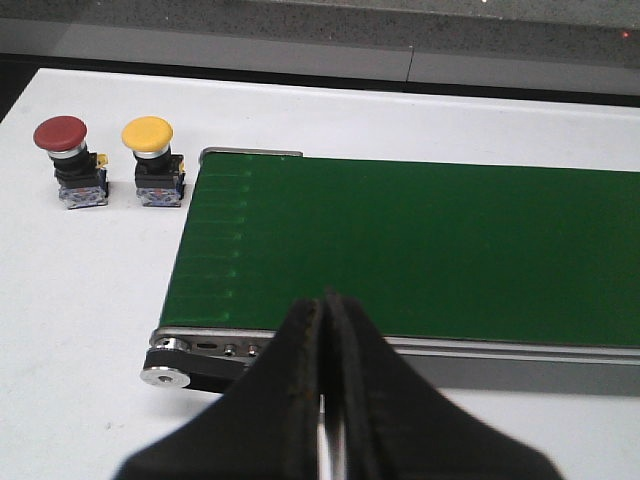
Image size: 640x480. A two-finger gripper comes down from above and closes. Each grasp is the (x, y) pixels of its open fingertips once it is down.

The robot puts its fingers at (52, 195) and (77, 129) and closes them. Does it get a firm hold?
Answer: Yes

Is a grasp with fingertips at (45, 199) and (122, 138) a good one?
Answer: Yes

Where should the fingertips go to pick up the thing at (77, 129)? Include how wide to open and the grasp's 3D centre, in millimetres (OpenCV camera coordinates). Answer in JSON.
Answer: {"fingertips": [[34, 174], [110, 148]], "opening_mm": 59, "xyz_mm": [-201, -46, 400]}

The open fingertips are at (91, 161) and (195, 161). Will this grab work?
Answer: No

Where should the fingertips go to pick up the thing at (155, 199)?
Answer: [[117, 168], [191, 151]]

